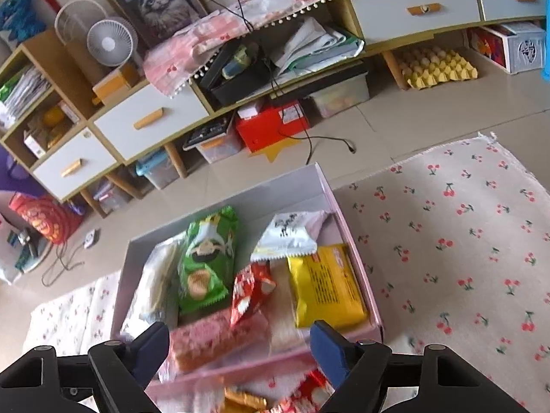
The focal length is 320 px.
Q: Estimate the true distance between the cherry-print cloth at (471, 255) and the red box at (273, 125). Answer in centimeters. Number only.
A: 87.8
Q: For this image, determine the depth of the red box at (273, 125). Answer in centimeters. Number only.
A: 99.5
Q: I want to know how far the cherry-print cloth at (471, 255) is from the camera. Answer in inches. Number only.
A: 8.9
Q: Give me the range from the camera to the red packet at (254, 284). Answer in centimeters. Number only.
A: 26.2
